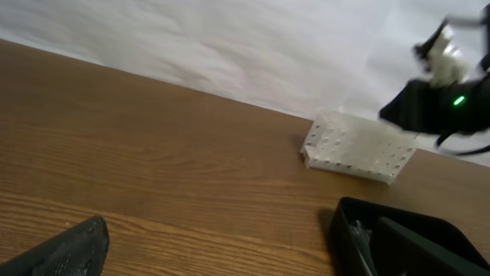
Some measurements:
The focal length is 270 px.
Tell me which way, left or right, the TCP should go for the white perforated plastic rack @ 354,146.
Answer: right
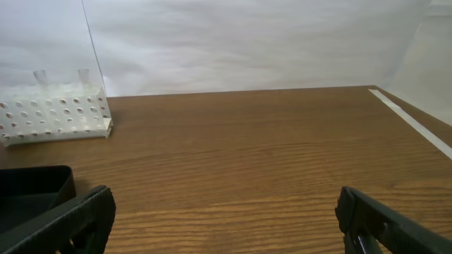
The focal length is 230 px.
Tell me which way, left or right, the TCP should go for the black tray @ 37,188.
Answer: left
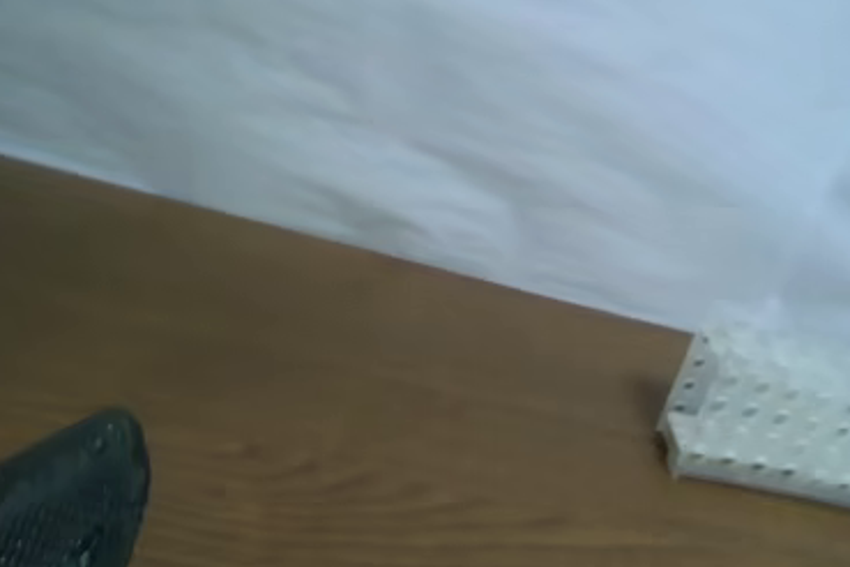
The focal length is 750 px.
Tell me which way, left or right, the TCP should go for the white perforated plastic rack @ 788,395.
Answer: right
